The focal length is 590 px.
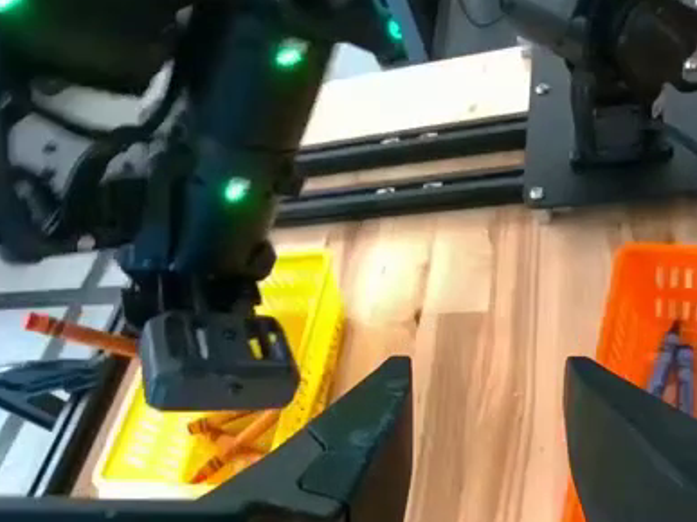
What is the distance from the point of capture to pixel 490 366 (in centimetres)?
33.7

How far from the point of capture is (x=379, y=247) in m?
0.43

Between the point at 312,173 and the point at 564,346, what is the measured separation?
0.858ft

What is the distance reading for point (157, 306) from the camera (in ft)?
0.85

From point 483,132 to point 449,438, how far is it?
227 millimetres

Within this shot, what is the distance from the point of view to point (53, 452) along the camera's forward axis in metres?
0.42

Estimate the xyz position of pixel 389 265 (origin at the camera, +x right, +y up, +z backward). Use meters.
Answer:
(0.031, -0.003, -0.419)

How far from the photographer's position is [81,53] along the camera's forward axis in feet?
0.64

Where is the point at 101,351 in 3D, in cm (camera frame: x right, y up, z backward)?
(-18.0, -6.8, -46.1)

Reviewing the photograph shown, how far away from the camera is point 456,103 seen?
19.07 inches

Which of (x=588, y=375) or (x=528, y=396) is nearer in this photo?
(x=588, y=375)

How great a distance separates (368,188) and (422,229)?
0.06 meters

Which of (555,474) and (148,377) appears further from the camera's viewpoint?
(555,474)

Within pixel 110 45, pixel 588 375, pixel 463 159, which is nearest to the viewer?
pixel 588 375

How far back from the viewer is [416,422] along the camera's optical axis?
1.104 feet

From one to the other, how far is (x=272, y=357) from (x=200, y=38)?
11.9cm

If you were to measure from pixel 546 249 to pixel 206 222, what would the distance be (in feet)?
0.73

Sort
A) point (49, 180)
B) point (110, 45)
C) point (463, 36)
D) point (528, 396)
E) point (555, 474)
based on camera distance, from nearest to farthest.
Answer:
point (110, 45)
point (49, 180)
point (555, 474)
point (528, 396)
point (463, 36)

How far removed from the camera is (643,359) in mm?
290

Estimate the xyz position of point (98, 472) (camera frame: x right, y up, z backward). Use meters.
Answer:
(-0.135, -0.116, -0.337)

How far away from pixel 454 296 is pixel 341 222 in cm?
12.6

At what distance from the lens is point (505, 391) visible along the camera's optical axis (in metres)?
0.32
